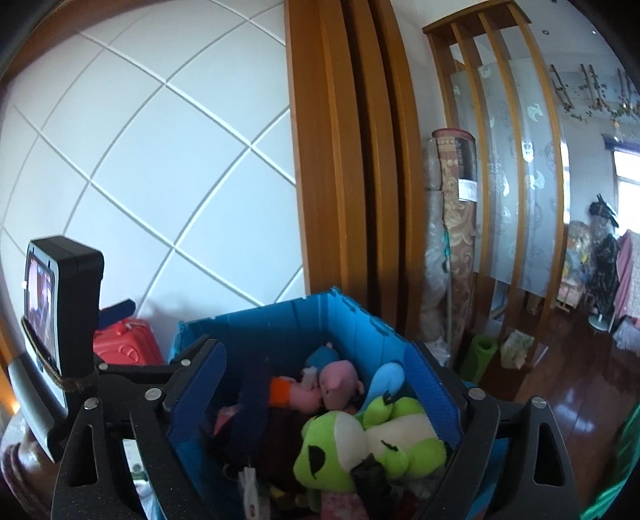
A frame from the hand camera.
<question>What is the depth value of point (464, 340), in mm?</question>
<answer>Somewhere near 1131 mm.</answer>
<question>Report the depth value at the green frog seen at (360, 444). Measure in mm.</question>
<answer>Its depth is about 246 mm.</answer>
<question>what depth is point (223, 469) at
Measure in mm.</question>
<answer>Somewhere near 302 mm.</answer>
